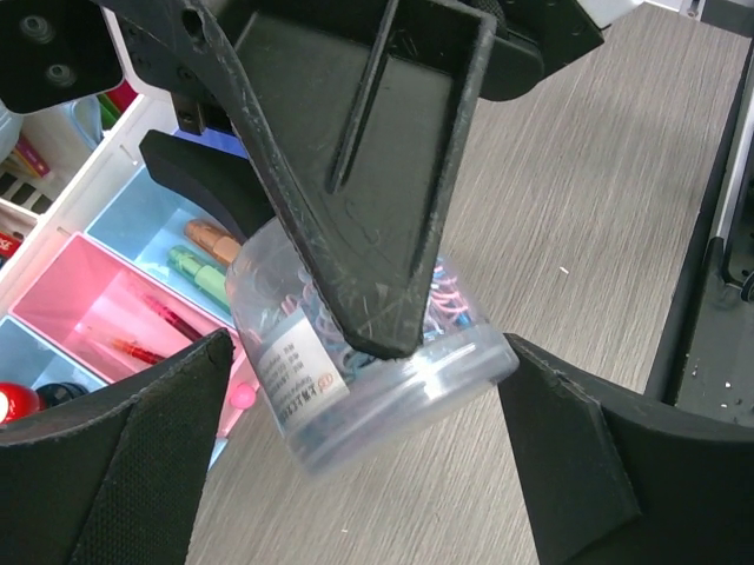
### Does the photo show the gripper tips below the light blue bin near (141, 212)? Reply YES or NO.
YES

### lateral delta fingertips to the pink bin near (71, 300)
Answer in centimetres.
24.3 cm left

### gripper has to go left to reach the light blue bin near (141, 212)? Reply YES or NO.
YES

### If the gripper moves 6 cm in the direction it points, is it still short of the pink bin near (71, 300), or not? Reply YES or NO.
YES

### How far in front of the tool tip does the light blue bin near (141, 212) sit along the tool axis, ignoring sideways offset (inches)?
8.4 in

